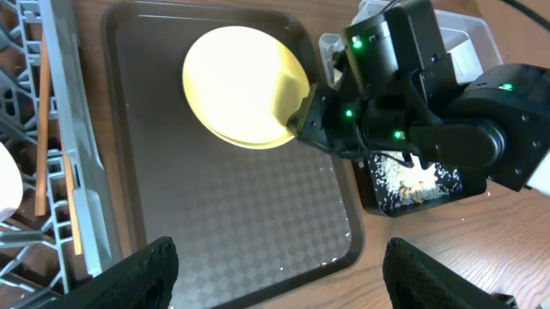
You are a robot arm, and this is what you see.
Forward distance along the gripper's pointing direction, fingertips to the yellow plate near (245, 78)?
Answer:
Roughly 13.2 in ahead of the tips.
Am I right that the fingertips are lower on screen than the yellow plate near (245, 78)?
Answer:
Yes.
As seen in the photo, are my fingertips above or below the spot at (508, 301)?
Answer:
In the photo, the fingertips are above the spot at (508, 301).
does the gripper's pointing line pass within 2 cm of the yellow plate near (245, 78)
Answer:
No
